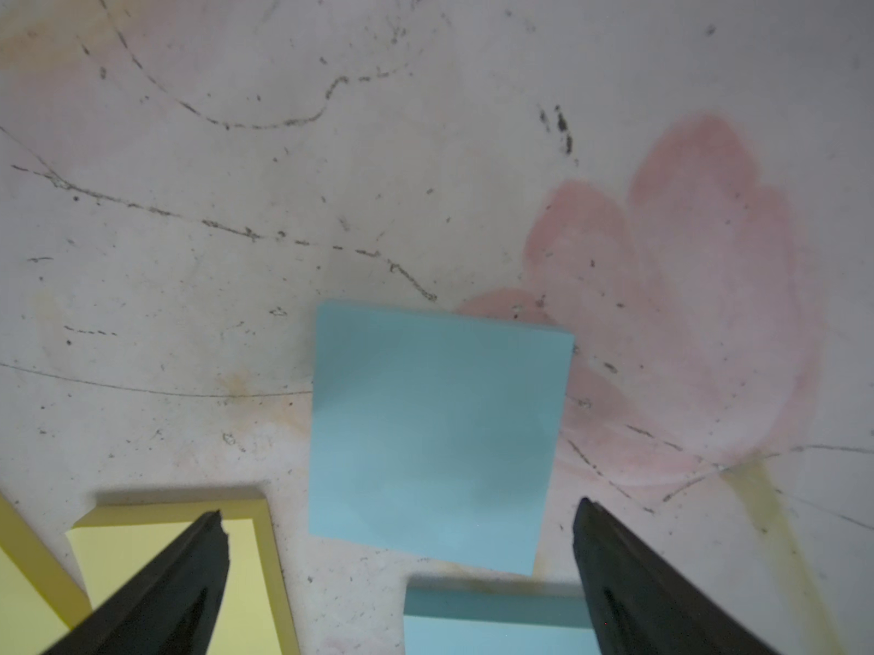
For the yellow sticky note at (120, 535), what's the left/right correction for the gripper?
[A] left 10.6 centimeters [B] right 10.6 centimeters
A
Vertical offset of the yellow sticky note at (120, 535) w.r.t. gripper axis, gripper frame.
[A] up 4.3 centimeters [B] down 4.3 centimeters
B
